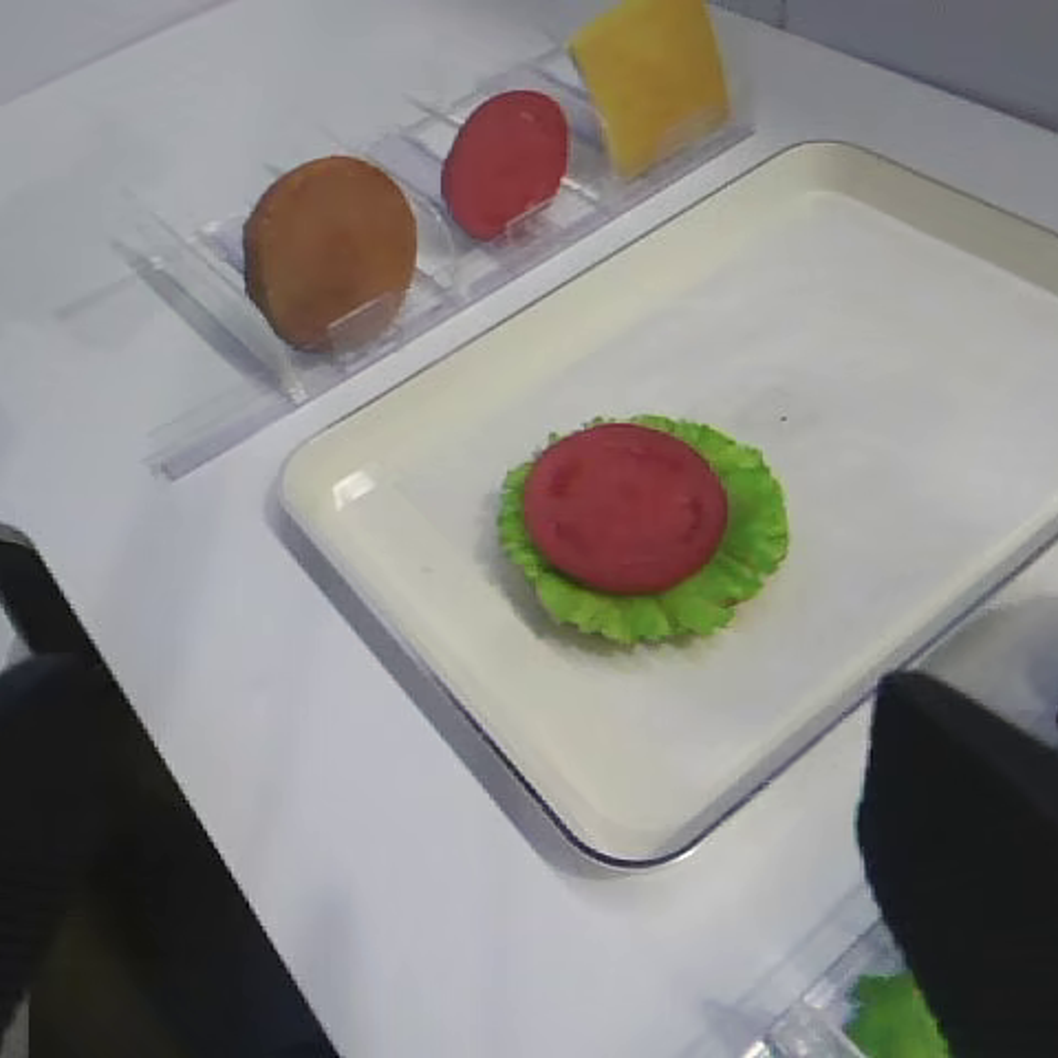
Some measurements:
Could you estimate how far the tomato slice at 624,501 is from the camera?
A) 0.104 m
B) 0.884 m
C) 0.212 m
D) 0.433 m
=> D)
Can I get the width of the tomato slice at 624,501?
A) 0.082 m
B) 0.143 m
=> A)
